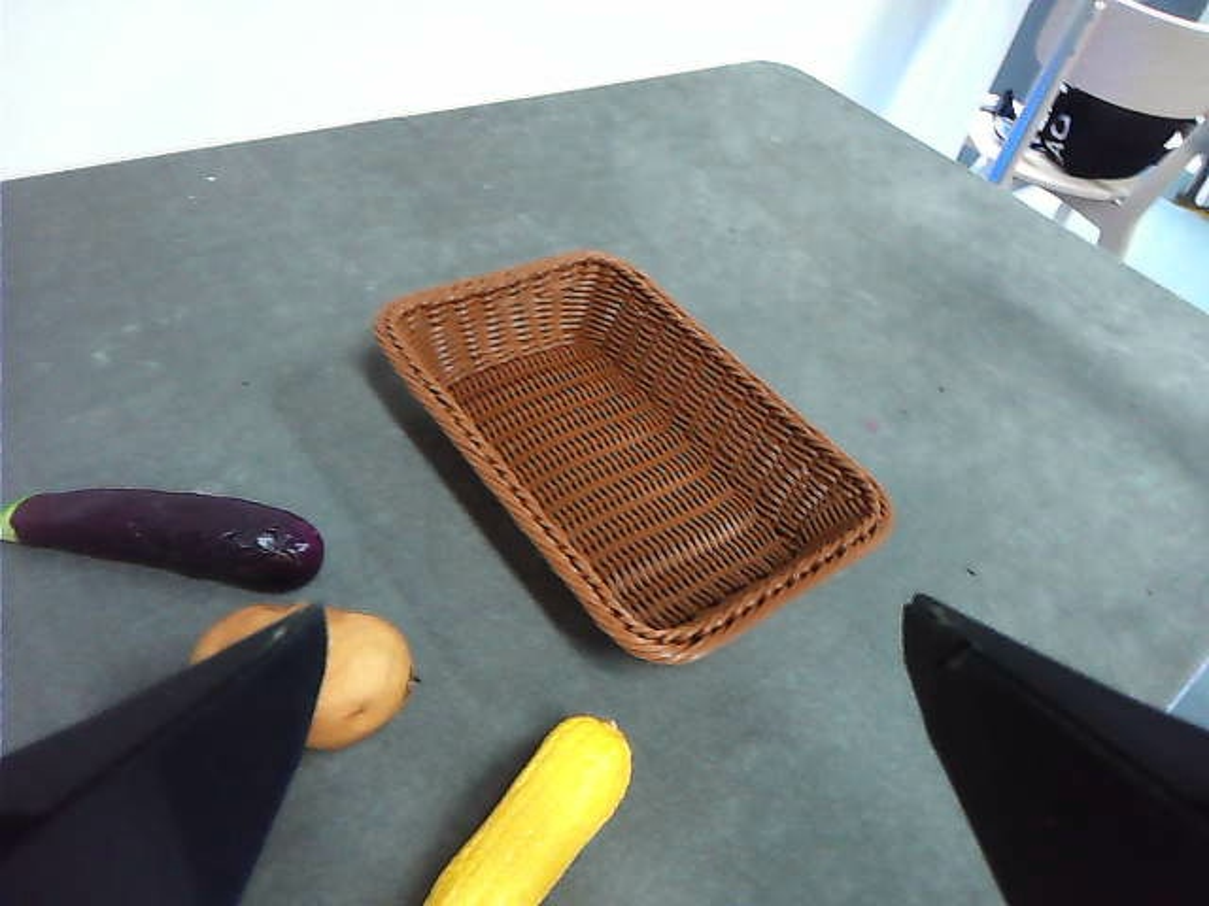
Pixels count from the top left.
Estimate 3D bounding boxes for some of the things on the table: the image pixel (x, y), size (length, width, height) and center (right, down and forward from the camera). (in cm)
- brown wicker basket: [681, 499], [29.4, 19.6, 6.2], [0.7, -0.3, 53.1] cm

